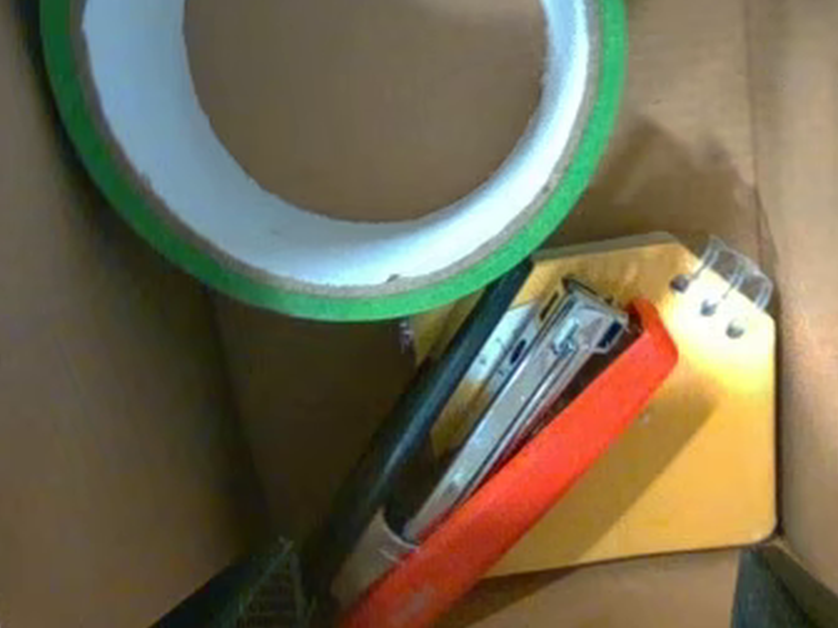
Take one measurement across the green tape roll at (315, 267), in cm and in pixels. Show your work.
Real size: about 8.8 cm
Edge pixels: (51, 78), (622, 78)
Size in pixels = 622 - 51 = 571 px
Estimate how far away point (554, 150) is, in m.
0.139
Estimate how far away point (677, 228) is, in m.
0.192
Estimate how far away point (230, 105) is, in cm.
17.5
